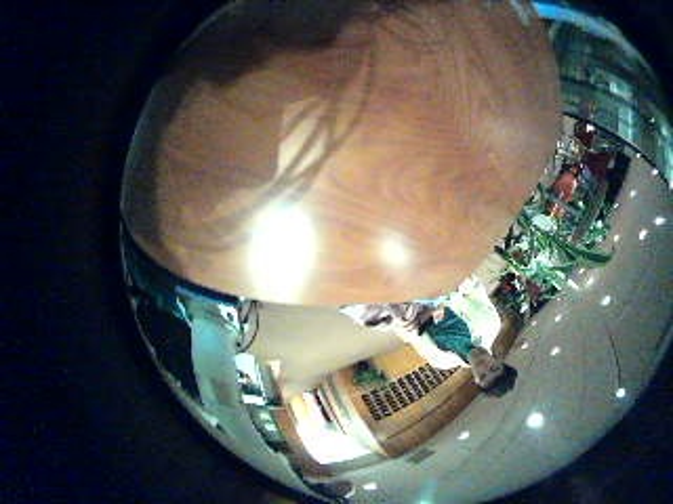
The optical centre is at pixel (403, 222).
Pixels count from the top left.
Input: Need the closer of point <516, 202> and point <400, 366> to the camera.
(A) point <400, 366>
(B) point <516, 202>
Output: B
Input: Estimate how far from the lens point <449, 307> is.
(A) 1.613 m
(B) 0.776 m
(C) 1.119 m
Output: B
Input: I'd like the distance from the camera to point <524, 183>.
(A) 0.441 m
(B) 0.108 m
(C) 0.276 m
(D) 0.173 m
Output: C
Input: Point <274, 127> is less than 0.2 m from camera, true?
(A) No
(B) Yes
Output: B
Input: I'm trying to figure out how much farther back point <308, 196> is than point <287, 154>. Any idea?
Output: 0.021 m.
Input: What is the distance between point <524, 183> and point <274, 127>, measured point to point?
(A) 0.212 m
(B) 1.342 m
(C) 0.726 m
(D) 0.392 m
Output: D
